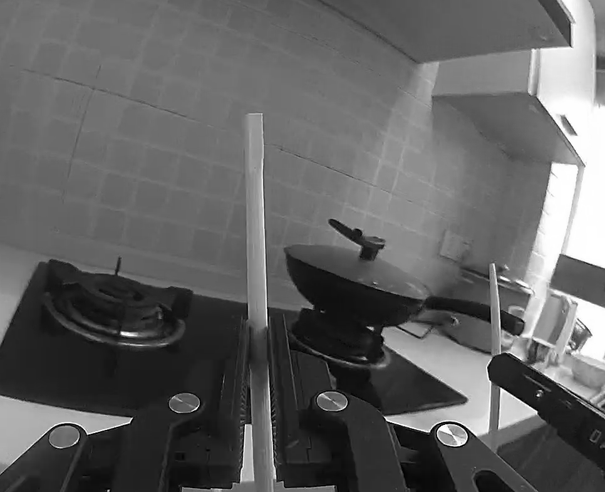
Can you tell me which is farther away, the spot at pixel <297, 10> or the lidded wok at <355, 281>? the spot at pixel <297, 10>
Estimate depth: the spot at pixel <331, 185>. 99.4 centimetres
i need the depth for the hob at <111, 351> 42.3 centimetres
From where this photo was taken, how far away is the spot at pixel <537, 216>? 127.1 centimetres
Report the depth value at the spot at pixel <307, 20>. 84.8 centimetres
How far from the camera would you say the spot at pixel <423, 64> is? 105.1 centimetres
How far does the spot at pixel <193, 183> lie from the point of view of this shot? 81.5 centimetres
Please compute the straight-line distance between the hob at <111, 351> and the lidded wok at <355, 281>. 37.8 centimetres
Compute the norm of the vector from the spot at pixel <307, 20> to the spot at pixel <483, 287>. 90.2 centimetres
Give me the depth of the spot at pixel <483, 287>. 108.4 centimetres
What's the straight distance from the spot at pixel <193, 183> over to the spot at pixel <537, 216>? 122.7 centimetres
